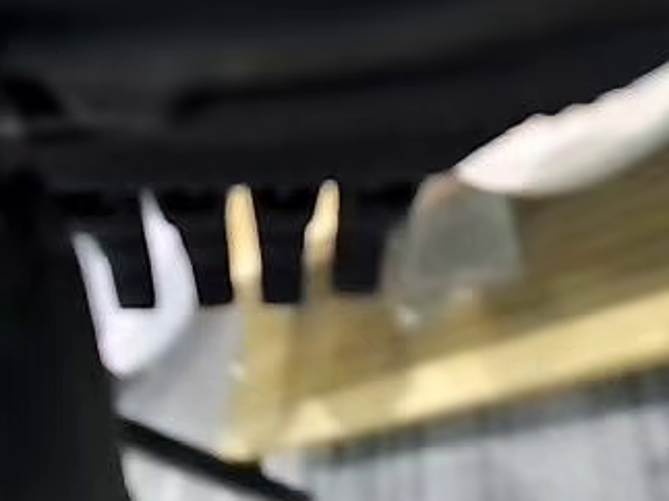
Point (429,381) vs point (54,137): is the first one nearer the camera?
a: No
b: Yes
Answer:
a
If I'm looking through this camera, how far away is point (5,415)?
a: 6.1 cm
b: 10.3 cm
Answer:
a
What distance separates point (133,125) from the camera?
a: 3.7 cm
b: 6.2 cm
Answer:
b
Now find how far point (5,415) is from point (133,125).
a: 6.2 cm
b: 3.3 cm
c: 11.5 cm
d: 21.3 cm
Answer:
b
